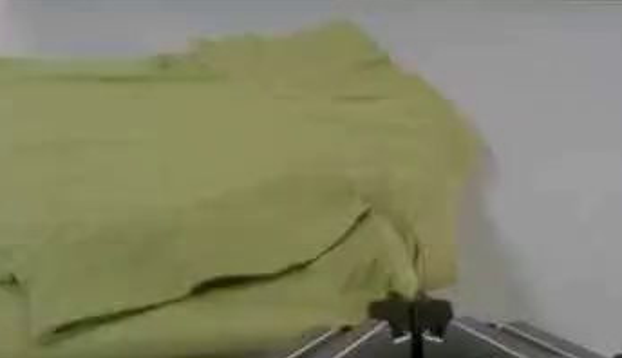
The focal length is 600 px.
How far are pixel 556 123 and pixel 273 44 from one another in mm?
224

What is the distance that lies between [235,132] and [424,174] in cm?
12.1

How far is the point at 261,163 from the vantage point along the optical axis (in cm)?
33.7

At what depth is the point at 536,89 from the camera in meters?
0.392

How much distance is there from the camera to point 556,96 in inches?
15.05

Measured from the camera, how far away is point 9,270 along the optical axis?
0.281m

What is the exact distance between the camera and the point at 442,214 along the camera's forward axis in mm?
280

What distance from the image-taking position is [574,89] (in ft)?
1.272

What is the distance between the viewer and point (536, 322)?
225mm

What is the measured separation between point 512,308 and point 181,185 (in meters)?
0.183

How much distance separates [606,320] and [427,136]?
156 mm

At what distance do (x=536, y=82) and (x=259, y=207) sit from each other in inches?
8.77

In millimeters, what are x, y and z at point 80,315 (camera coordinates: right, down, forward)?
(-88, 53, 245)

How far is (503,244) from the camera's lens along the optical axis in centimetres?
26.5

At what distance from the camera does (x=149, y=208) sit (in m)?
0.311

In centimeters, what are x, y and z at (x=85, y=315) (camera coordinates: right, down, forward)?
(-8.6, 5.3, 24.5)

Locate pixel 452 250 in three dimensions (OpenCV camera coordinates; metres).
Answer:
(0.063, 0.032, 0.259)
